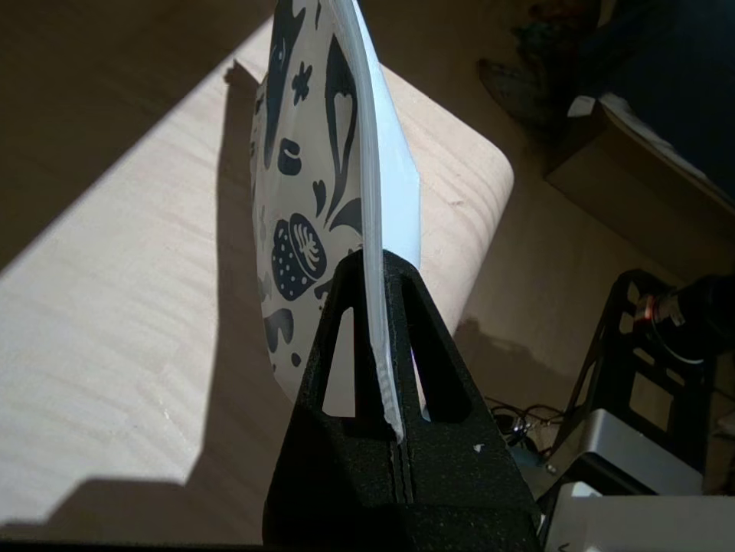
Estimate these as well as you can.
<question>What's the z-distance of pixel (152,274) from the camera?</question>
<answer>about 9.0 in</answer>
<question>Nearer to camera: pixel (53,479), or pixel (173,393)?</question>
<answer>pixel (53,479)</answer>
<question>Checking: how far is pixel (471,160) from my camera right now?</question>
<answer>about 13.8 in</answer>
<question>Which is further off, pixel (210,420) or pixel (635,125)?</question>
<answer>pixel (635,125)</answer>
<question>Range to pixel (34,368)?</question>
<answer>about 7.6 in</answer>
